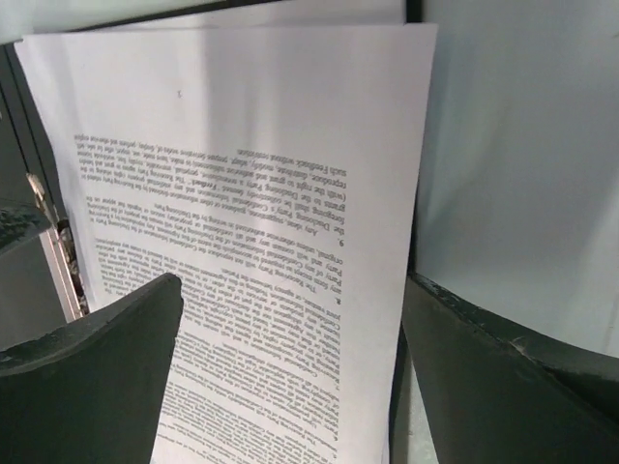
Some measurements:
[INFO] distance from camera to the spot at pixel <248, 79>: 15.4 cm.
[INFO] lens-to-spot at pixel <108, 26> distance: 18.4 cm.
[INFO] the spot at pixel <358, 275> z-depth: 16.1 cm.
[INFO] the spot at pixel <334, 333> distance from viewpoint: 17.9 cm.
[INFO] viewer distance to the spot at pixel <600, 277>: 12.1 cm.
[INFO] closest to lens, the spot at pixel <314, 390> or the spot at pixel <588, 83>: The spot at pixel <588, 83>.
